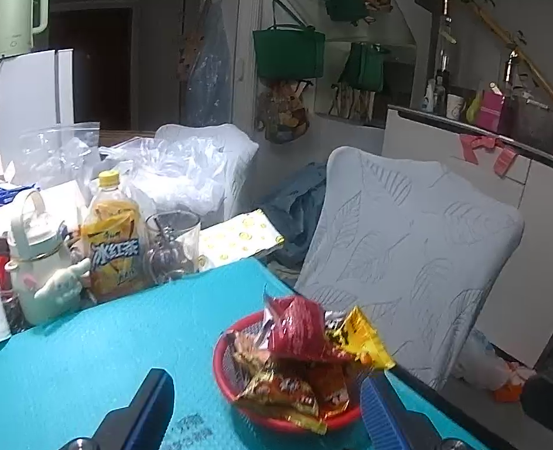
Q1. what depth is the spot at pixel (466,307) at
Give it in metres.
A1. Approximately 0.586m.

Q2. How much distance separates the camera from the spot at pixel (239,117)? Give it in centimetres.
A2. Approximately 211.7cm.

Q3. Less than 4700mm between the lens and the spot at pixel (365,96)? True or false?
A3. True.

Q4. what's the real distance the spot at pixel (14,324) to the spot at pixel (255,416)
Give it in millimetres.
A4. Approximately 374mm.

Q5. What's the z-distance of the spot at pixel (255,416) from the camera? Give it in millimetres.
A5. Approximately 280mm.

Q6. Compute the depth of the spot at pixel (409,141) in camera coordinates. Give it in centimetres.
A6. Approximately 170.0cm.

